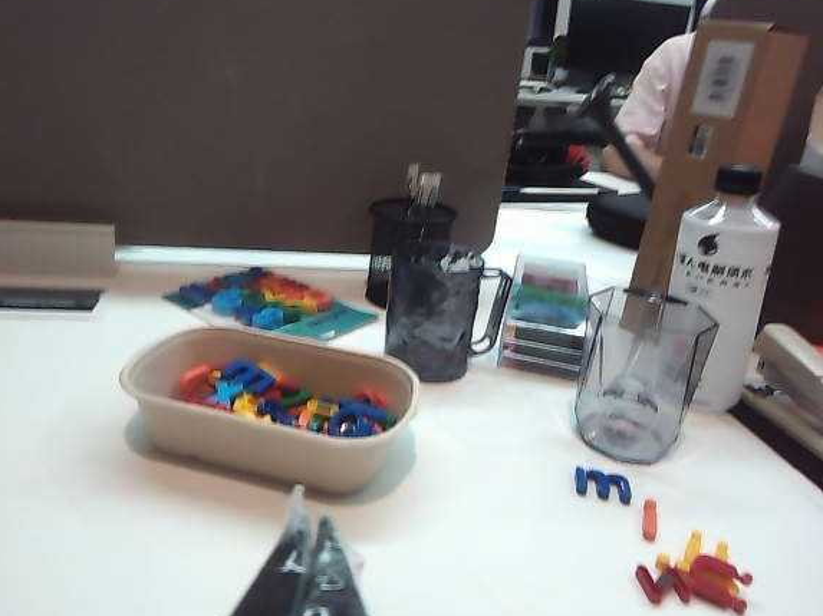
(1) How much length does the cup seen at x=648, y=341 have?
Solution: 11.9 cm
